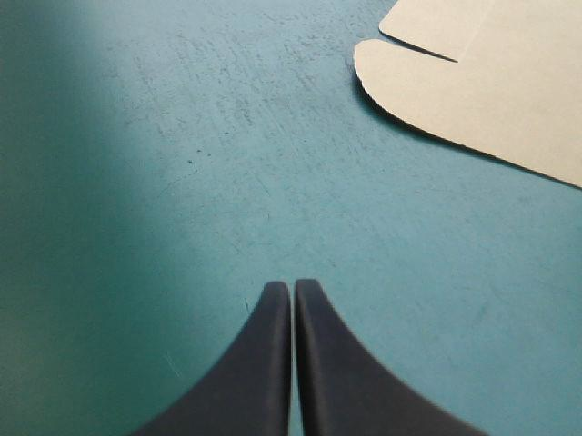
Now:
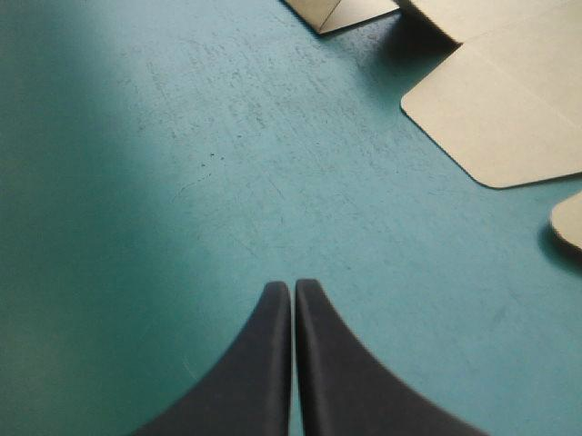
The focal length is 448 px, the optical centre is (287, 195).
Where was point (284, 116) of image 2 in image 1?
[271, 113]
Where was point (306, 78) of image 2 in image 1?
[295, 75]
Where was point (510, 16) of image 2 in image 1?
[497, 17]
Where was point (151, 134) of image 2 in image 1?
[137, 130]
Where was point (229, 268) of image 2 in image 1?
[215, 265]
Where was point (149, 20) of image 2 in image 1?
[136, 14]
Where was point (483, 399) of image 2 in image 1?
[464, 395]
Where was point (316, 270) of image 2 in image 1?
[302, 267]
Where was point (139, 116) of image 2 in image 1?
[125, 111]
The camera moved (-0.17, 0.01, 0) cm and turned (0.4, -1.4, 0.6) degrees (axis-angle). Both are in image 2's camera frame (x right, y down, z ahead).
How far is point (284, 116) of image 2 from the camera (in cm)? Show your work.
Match in image 1: (271, 113)
Lens distortion: small
Corrected for the turn = (271, 113) rotated by (-0.4, 1.4, -0.6) degrees = (281, 116)
Parallax in x = 281 - 284 = -3 px, too small to triangulate
Depth ≈ 40.5 cm
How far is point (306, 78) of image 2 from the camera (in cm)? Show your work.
Match in image 1: (295, 75)
Lens distortion: small
Corrected for the turn = (295, 75) rotated by (-0.4, 1.4, -0.6) degrees = (305, 78)
Parallax in x = 305 - 306 = -1 px, too small to triangulate
Depth ≈ 43.9 cm
